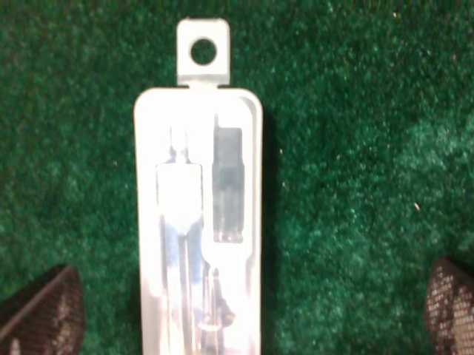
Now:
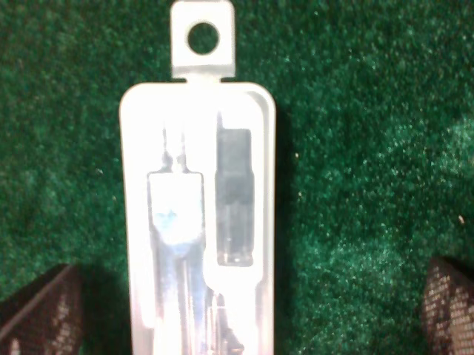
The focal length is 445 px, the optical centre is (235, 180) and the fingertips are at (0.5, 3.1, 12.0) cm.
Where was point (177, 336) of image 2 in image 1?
[178, 304]
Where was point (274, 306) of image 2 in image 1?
[261, 278]
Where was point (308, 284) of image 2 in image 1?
[290, 262]
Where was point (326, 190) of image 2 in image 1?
[305, 181]
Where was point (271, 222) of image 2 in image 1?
[259, 207]
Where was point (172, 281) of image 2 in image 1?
[175, 255]
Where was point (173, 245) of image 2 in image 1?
[177, 224]
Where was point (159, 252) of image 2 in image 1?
[165, 230]
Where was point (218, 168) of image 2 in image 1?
[214, 160]
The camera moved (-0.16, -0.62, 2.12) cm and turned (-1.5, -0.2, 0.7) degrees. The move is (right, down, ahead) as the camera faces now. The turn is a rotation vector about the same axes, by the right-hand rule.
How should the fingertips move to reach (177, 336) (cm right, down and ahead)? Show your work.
Match in image 1: (178, 304)
Lens distortion: small
Corrected for the turn = (178, 304) rotated by (1.5, 0.2, -0.7) degrees = (181, 292)
Shift in y = 292 - 336 = -44 px
Pixels from centre = 292 - 180 = 112 px
Depth = (focal length * move down - pixels from centre * move ahead) / shift = (445 * (-0.62) - 112 * 2.12) / (-44) = (-275.9 - 237.44) / (-44) = -513.34 / (-44) = 11.7 cm
Right of the camera = (x - centre x) * depth / focal length = (177 - 235) * 11.7 / 445 = -1.5 cm
Down from the camera = (y - centre y) * depth / focal length = (336 - 180) * 11.7 / 445 = 4.1 cm
Offset = (right, down, depth) - fingertips = (-1.5, 4.1, 11.7) - (0.5, 3.1, 12.0) = (-2.0, 1.0, -0.3) cm
Between the fingers? yes
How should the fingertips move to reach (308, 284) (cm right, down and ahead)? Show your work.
Match in image 1: (290, 262)
Lens distortion: small
Corrected for the turn = (290, 262) rotated by (1.5, 0.2, -0.7) degrees = (292, 249)
Shift in y = 249 - 284 = -35 px
Pixels from centre = 249 - 180 = 69 px
Depth = (focal length * move down - pixels from centre * move ahead) / shift = (445 * (-0.62) - 69 * 2.12) / (-35) = (-275.9 - 146.28) / (-35) = -422.18 / (-35) = 12.1 cm
Right of the camera = (x - centre x) * depth / focal length = (308 - 235) * 12.1 / 445 = 2.0 cm
Down from the camera = (y - centre y) * depth / focal length = (284 - 180) * 12.1 / 445 = 2.8 cm
Offset = (right, down, depth) - fingertips = (2.0, 2.8, 12.1) - (0.5, 3.1, 12.0) = (1.5, -0.3, 0.1) cm
Between the fingers? yes
